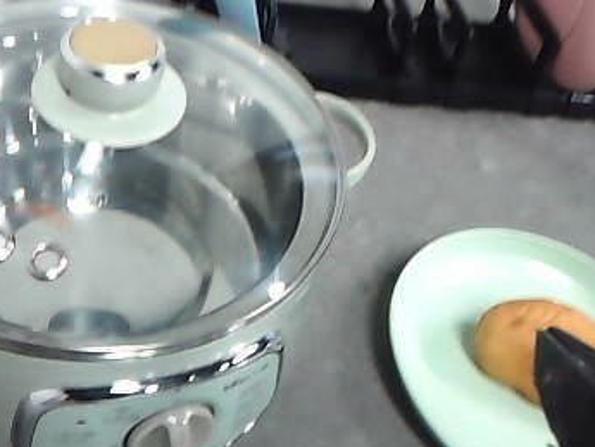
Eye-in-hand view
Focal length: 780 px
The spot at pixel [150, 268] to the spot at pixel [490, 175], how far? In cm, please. around 31.0cm
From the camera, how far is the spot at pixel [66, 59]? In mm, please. around 333mm
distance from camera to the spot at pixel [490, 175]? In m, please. around 0.653m
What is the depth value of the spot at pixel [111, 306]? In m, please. around 0.455m
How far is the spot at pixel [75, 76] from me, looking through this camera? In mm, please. around 333mm
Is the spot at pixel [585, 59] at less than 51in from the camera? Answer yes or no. yes
